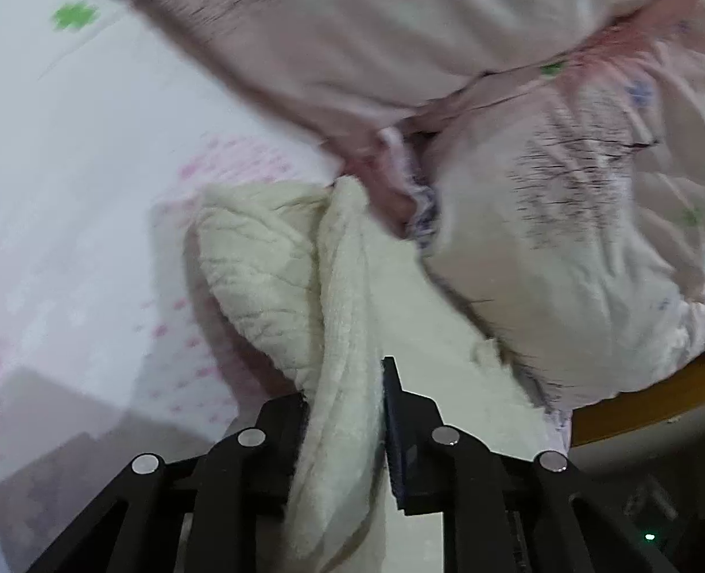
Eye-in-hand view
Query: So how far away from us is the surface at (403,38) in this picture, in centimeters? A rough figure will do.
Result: 16 cm
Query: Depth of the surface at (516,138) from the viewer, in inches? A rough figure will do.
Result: 9 in
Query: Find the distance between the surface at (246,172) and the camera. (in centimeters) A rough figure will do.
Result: 17 cm
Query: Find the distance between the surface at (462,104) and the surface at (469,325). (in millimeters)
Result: 194 mm
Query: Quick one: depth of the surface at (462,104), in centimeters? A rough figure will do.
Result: 24 cm
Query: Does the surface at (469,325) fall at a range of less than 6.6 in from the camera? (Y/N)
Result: N
